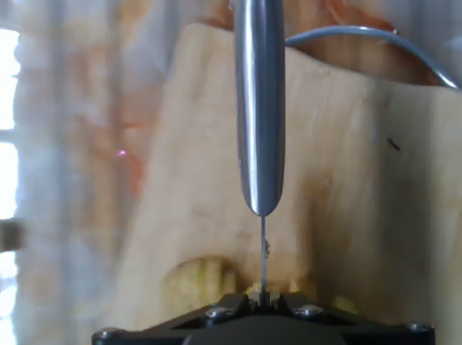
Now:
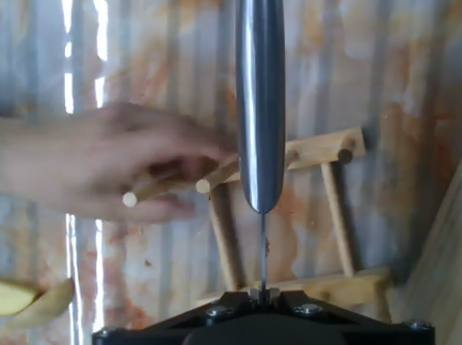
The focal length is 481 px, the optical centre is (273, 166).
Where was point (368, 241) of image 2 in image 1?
[71, 270]
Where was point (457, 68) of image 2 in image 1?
[138, 72]
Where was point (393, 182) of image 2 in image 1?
[89, 201]
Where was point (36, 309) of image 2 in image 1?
out of view
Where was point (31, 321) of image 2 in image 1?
out of view
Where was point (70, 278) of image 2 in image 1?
out of view
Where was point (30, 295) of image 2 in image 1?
out of view
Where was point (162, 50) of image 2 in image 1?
out of view
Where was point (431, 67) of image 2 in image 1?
[112, 73]
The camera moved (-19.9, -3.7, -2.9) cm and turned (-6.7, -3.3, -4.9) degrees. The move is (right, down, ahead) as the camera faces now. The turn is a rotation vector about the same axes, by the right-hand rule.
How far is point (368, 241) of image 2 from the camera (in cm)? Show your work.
Same point in image 1: (71, 270)
Lens distortion: small
With the camera's turn undone = (71, 270) rotated by (6.7, 3.3, 4.9) degrees = (100, 195)
Parallax in x = 100 - 368 = -268 px
Pixels from centre = 100 - 273 = -173 px
Depth = (focal length * move right - pixels from centre * move ahead) / parallax = (481 * (-19.9) - (-173) * (-2.9)) / (-268) = (-9571.9 - 501.7) / (-268) = -10073.6 / (-268) = 37.6 cm
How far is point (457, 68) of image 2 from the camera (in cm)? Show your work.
Same point in image 1: (138, 72)
Lens distortion: small
With the camera's turn undone = (138, 72) rotated by (6.7, 3.3, 4.9) degrees = (175, 3)
Parallax in x = 175 - 457 = -282 px
Pixels from centre = 175 - 273 = -98 px
Depth = (focal length * move right - pixels from centre * move ahead) / parallax = (481 * (-19.9) - (-98) * (-2.9)) / (-282) = (-9571.9 - 284.2) / (-282) = -9856.1 / (-282) = 35.0 cm
